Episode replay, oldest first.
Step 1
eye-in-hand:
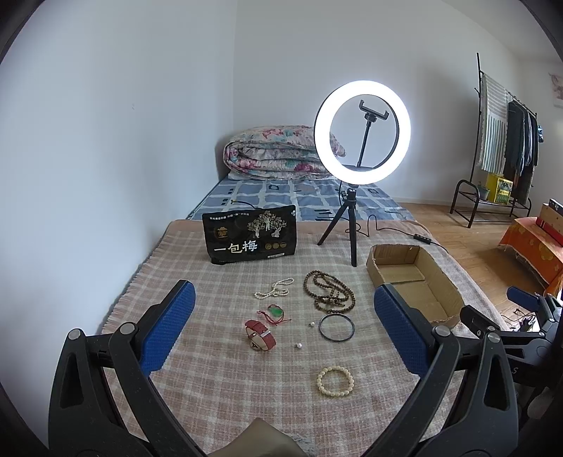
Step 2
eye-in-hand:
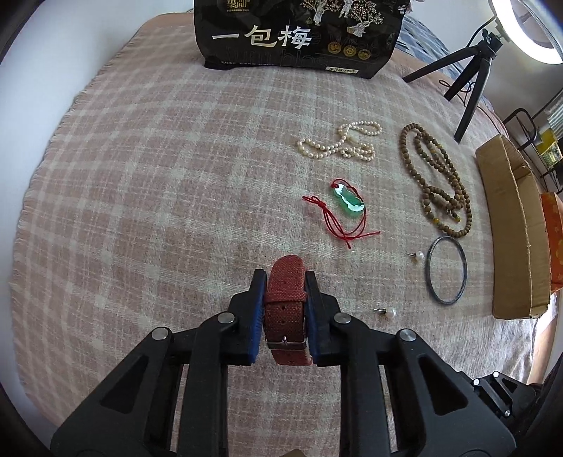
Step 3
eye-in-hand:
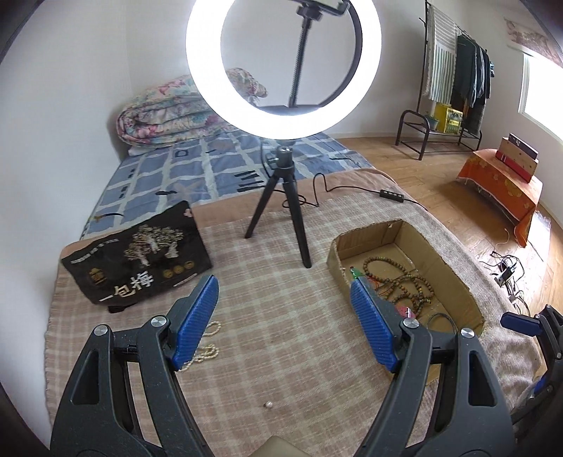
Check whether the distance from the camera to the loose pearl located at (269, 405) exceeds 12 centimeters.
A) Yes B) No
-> A) Yes
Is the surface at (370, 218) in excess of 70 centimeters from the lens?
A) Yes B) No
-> B) No
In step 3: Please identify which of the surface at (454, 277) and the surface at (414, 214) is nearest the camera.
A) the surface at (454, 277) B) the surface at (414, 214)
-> A) the surface at (454, 277)
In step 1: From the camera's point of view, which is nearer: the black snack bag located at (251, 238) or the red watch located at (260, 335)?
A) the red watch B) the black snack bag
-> A) the red watch
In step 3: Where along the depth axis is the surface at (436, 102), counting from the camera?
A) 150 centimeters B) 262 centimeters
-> A) 150 centimeters
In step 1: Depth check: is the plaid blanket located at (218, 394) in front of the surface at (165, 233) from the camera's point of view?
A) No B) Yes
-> B) Yes
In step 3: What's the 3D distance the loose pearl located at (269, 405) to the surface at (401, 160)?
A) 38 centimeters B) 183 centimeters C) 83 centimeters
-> B) 183 centimeters
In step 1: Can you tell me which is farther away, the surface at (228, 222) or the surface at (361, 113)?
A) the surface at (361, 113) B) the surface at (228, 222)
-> A) the surface at (361, 113)
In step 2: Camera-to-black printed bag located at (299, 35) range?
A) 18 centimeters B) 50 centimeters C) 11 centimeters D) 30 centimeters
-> A) 18 centimeters
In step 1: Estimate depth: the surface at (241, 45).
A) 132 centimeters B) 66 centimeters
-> A) 132 centimeters
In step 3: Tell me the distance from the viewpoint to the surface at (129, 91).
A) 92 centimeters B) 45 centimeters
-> A) 92 centimeters
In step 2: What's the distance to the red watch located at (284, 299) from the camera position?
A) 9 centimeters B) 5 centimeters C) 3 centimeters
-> A) 9 centimeters
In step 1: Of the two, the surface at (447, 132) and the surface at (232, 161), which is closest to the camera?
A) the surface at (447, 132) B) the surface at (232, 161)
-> B) the surface at (232, 161)
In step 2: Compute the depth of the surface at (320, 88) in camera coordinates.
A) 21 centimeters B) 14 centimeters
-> A) 21 centimeters
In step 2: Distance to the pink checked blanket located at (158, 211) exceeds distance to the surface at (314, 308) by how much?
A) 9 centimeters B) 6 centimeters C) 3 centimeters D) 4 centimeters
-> B) 6 centimeters
